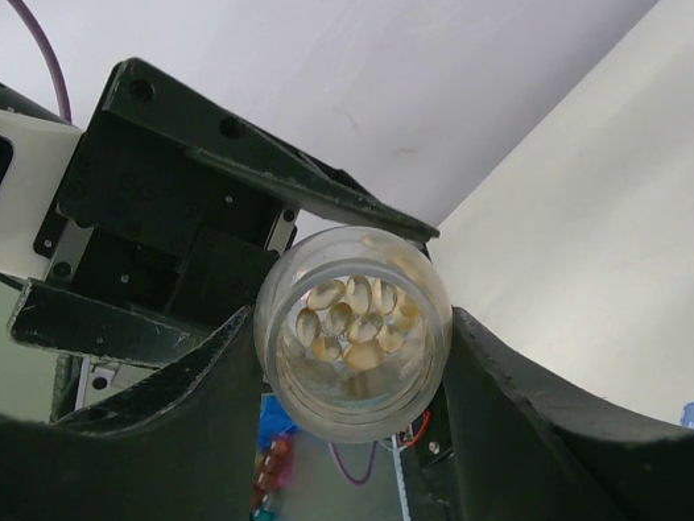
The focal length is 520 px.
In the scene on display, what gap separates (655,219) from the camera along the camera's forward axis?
526 mm

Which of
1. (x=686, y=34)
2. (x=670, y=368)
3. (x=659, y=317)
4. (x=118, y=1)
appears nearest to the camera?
(x=670, y=368)

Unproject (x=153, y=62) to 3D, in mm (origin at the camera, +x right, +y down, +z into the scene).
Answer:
(-264, -271, 706)

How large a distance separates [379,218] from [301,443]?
2.693 ft

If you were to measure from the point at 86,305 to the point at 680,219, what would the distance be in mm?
534

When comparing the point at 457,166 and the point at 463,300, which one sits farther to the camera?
the point at 457,166

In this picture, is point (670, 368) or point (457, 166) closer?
point (670, 368)

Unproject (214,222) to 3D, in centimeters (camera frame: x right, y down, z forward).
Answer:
(-5.4, -1.6, 21.2)

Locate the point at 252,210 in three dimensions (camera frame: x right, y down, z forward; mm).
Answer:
(-40, -22, 223)

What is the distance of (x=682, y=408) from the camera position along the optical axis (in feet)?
1.389

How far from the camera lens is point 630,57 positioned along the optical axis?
663 millimetres

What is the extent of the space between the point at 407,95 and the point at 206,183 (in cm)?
61.5

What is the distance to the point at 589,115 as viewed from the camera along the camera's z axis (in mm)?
680

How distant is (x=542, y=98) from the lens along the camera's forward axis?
778 mm

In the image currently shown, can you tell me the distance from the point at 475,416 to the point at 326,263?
4.9 cm

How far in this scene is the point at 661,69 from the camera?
60.7cm

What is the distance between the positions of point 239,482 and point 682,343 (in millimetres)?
474

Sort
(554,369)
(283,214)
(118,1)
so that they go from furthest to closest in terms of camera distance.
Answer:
(118,1) > (554,369) > (283,214)

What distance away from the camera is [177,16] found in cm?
67.3

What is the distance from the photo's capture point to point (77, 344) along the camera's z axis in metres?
0.179

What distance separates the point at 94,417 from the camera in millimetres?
72

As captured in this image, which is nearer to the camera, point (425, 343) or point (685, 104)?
point (425, 343)

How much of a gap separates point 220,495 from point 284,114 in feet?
2.406
